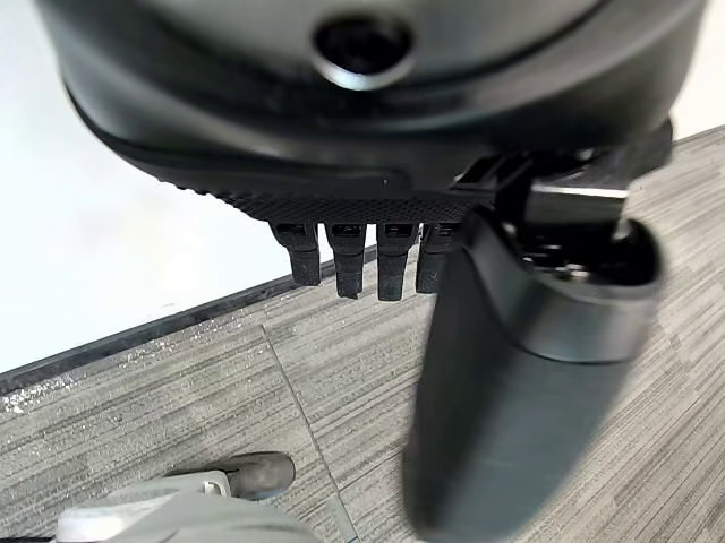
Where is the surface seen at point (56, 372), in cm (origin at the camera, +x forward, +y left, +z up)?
(46.9, 44.3, -12.1)

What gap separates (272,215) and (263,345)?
52.0 cm

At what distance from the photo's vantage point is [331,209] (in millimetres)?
83

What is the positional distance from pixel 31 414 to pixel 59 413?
0.03 m

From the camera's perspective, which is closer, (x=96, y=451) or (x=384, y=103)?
(x=384, y=103)

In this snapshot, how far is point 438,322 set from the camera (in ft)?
0.22

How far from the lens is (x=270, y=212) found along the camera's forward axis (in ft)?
0.28

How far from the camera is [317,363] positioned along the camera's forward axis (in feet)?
1.91

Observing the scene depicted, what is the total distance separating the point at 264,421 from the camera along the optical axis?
54.6cm

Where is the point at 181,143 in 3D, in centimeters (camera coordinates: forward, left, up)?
(5.2, 3.0, 2.1)

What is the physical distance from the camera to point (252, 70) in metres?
0.04

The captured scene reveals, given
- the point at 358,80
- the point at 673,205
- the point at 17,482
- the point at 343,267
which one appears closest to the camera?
the point at 358,80

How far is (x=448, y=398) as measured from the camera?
6.3cm

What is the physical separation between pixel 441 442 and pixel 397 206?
0.165 ft

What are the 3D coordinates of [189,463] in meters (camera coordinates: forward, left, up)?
(0.505, 0.278, -0.262)

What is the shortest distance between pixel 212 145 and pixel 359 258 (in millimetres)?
96

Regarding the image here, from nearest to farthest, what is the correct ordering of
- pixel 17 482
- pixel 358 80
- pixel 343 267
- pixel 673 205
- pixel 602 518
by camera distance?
pixel 358 80 → pixel 343 267 → pixel 17 482 → pixel 602 518 → pixel 673 205

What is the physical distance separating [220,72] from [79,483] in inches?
25.52

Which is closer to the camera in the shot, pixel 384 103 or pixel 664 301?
pixel 384 103

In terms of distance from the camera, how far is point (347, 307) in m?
0.61

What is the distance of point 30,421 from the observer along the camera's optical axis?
46.0 centimetres

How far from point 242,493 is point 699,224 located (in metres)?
1.37
